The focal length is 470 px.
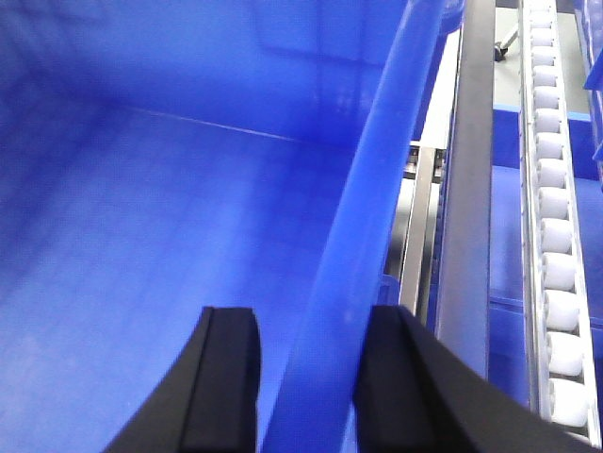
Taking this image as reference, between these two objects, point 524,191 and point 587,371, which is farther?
point 524,191

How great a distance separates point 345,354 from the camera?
0.100 meters

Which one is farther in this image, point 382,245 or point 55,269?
point 55,269

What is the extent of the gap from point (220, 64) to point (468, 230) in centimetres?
21.8

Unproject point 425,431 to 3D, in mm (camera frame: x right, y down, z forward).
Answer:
(20, 36, 76)

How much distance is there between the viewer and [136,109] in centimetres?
36.4

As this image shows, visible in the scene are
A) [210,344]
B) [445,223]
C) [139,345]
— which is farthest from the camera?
[445,223]

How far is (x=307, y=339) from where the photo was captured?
0.107 metres

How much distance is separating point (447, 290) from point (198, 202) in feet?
0.597

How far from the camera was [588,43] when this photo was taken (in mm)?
597

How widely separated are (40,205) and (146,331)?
140 mm

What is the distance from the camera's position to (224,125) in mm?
338

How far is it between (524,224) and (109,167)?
1.155ft

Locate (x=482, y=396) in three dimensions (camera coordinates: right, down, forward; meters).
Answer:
(0.030, 0.030, 0.076)

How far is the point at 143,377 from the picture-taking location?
0.836 feet

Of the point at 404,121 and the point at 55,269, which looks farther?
the point at 55,269

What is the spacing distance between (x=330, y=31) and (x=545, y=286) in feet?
0.858

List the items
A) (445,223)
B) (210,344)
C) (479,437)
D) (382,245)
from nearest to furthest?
(479,437)
(210,344)
(382,245)
(445,223)

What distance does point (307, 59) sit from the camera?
302mm

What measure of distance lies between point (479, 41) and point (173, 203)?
1.176ft

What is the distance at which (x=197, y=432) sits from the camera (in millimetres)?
70

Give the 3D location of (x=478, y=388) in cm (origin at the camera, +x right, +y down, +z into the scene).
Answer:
(3.0, 3.0, 7.8)

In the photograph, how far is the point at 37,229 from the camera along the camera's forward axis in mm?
324
